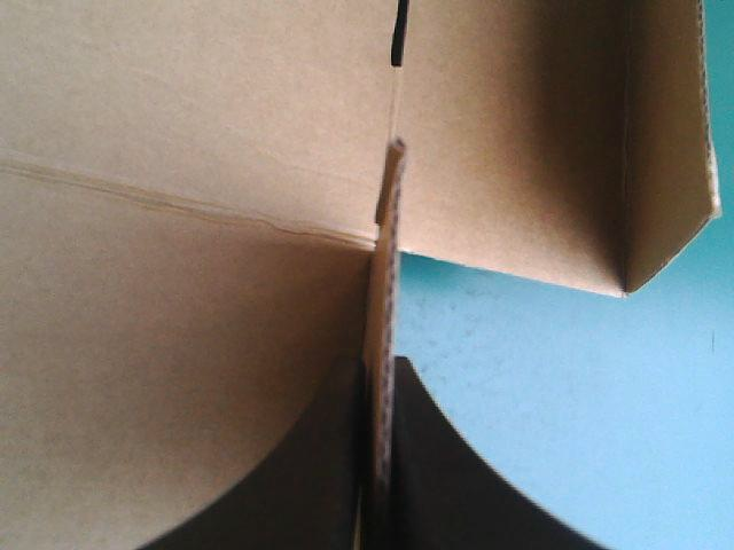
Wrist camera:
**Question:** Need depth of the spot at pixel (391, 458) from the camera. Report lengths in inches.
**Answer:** 3.2

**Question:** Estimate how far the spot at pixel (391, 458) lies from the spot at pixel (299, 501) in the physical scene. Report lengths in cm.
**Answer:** 1.7

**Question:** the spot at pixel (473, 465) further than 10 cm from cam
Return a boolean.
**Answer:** False

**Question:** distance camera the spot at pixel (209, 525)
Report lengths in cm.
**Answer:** 6.3

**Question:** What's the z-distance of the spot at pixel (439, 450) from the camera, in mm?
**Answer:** 83

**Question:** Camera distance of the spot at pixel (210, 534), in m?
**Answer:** 0.061

